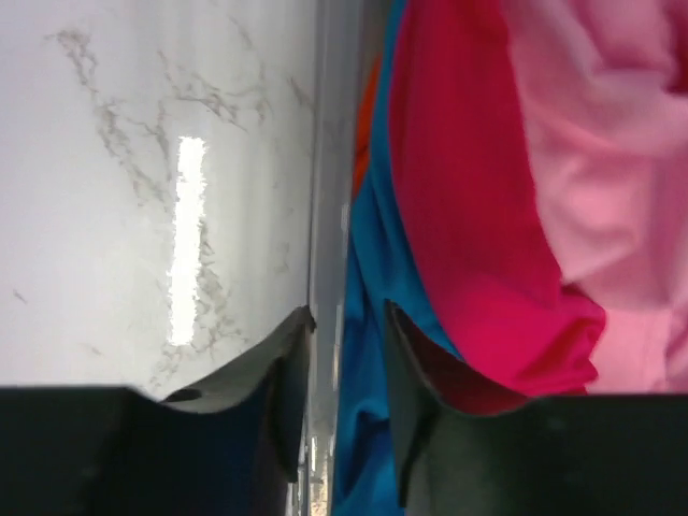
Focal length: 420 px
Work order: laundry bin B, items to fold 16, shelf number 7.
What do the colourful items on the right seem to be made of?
Soft fabric
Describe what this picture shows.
A dark gripper hovers over the upright edge between a white marble-patterned surface and a bunch of blue, red and pink cloth.
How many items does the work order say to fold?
The work order says to fold 16 items.
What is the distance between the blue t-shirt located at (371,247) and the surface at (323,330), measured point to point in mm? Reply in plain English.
About 89 millimetres apart.
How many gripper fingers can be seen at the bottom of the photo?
Two
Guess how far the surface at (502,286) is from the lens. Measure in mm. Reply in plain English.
Somewhere near 185 millimetres.
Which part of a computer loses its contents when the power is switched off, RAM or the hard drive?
RAM
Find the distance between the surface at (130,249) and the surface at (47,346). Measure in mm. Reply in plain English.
I'd say 75 millimetres.
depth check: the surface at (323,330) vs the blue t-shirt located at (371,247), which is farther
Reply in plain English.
That's the surface at (323,330).
